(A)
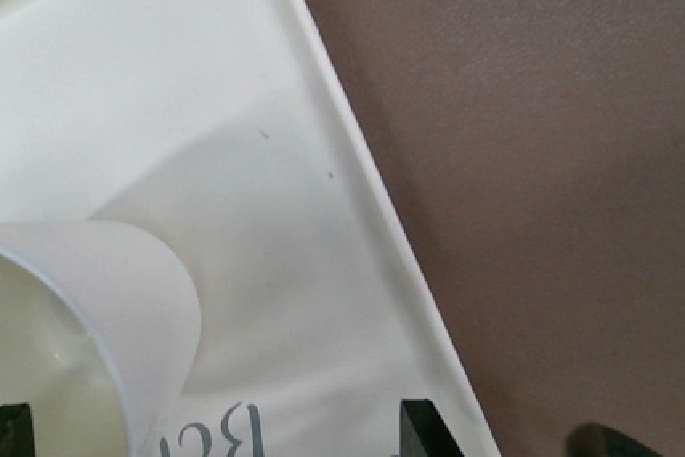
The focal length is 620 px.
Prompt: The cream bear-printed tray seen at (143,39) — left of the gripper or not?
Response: Yes.

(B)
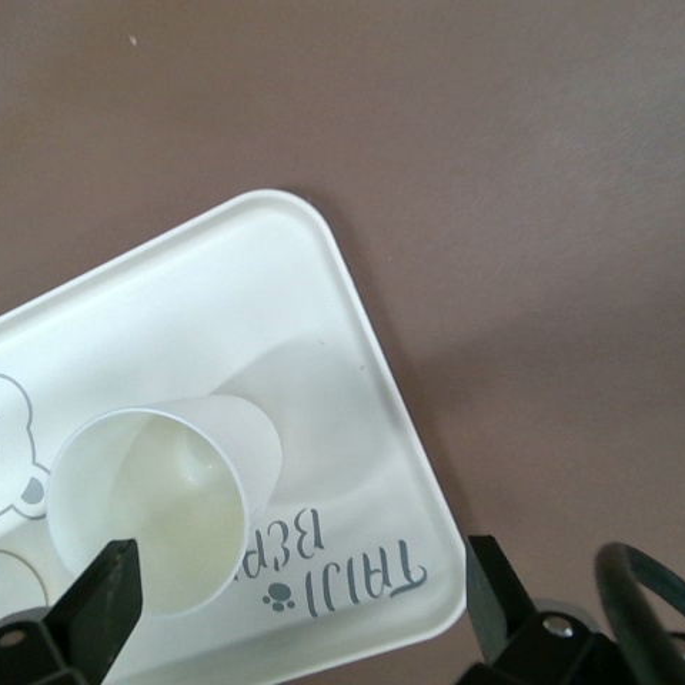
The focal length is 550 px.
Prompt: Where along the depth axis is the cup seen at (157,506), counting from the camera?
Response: 0.244 m.

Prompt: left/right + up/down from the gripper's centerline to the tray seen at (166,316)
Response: Left: 0.073 m, up: 0.061 m.

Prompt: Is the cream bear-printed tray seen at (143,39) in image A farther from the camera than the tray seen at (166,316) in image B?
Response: No.

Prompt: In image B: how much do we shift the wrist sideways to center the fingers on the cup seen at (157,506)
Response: Left: 0.069 m.

